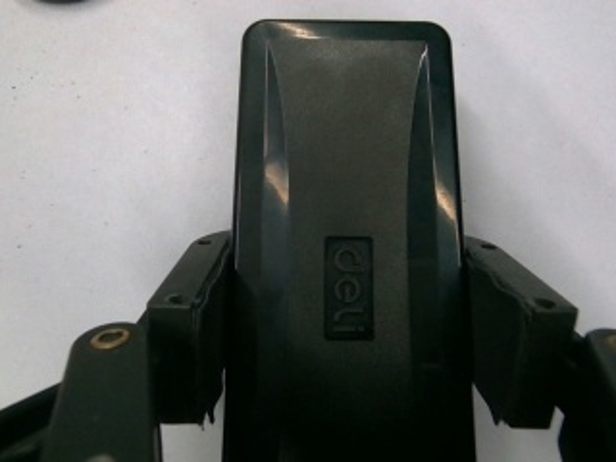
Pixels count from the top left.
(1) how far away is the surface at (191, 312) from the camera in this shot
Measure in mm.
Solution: 63 mm
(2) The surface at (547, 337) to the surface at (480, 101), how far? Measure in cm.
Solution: 8.1 cm
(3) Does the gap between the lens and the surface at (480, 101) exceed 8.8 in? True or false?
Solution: false
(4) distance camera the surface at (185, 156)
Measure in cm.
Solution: 11.6 cm
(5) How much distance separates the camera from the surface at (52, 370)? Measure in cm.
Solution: 10.4 cm
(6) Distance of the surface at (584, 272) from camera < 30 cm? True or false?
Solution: true
